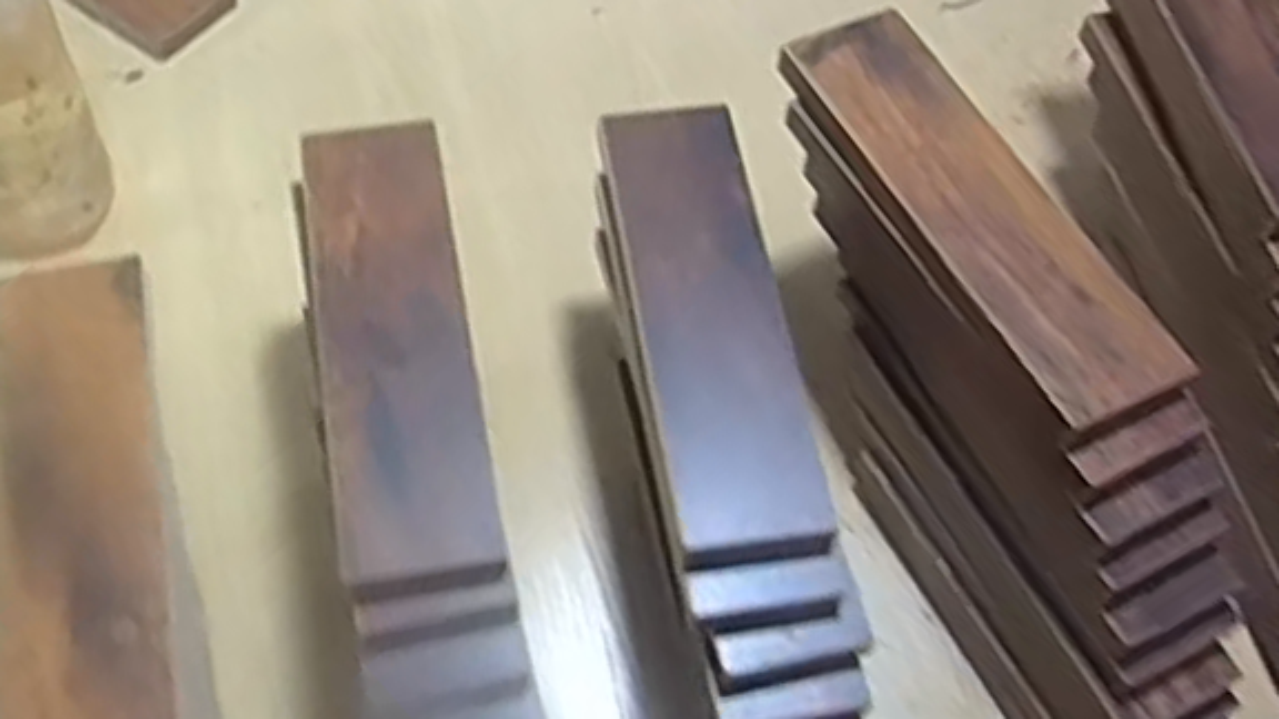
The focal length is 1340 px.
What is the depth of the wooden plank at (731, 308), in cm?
55.4
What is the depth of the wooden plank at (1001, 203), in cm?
55.5
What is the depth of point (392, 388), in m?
0.53
